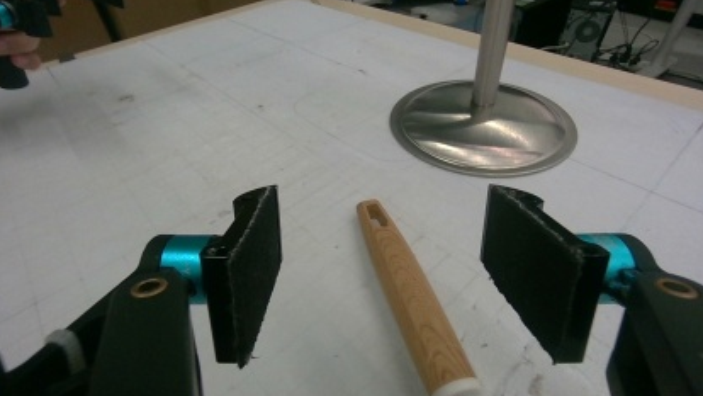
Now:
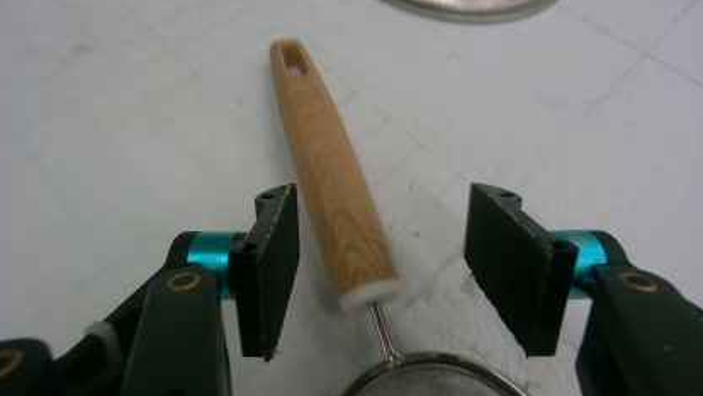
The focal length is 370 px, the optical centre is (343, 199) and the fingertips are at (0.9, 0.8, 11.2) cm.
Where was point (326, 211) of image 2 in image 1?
[415, 326]
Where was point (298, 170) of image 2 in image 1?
[388, 296]
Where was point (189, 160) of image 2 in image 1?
[303, 290]
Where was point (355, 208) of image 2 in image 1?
[436, 322]
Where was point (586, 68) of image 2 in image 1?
[603, 206]
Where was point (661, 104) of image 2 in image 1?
[675, 231]
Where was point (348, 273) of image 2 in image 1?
[437, 373]
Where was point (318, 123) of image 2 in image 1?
[400, 260]
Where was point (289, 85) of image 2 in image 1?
[375, 233]
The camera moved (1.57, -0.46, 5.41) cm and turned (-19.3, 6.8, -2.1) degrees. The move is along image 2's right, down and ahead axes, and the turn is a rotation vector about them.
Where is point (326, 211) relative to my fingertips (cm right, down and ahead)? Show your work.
Match in image 1: (415, 326)
Lens distortion: small
Corrected for the turn = (415, 326) rotated by (19.3, -6.8, 2.1) degrees = (365, 197)
Parallax in x = 365 - 326 = 39 px
Pixels from centre = 365 - 343 = 22 px
Depth = (focal length * move right - pixels from centre * move ahead) / parallax = (370 * 1.57 - 22 * 5.41) / 39 = (580.9 - 119.02) / 39 = 461.88 / 39 = 11.8 cm
Right of the camera = (x - centre x) * depth / focal length = (326 - 343) * 11.8 / 370 = -0.5 cm
Down from the camera = (y - centre y) * depth / focal length = (211 - 199) * 11.8 / 370 = 0.4 cm
Offset = (right, down, depth) - fingertips = (-0.5, 0.4, 11.8) - (0.9, 0.8, 11.2) = (-1.4, -0.4, 0.6) cm
Between the fingers? maybe
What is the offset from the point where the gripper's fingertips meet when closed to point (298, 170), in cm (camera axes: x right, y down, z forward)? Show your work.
Match in image 1: (388, 296)
Lens distortion: small
Corrected for the turn = (388, 296) rotated by (19.3, -6.8, 2.1) degrees = (342, 170)
Parallax in x = 342 - 298 = 44 px
Pixels from centre = 342 - 343 = -1 px
Depth = (focal length * move right - pixels from centre * move ahead) / parallax = (370 * 1.57 - (-1) * 5.41) / 44 = (580.9 - (-5.41)) / 44 = 586.31 / 44 = 13.3 cm
Right of the camera = (x - centre x) * depth / focal length = (298 - 343) * 13.3 / 370 = -1.6 cm
Down from the camera = (y - centre y) * depth / focal length = (170 - 199) * 13.3 / 370 = -1.0 cm
Offset = (right, down, depth) - fingertips = (-1.6, -1.0, 13.3) - (0.9, 0.8, 11.2) = (-2.5, -1.8, 2.1) cm
Between the fingers? no
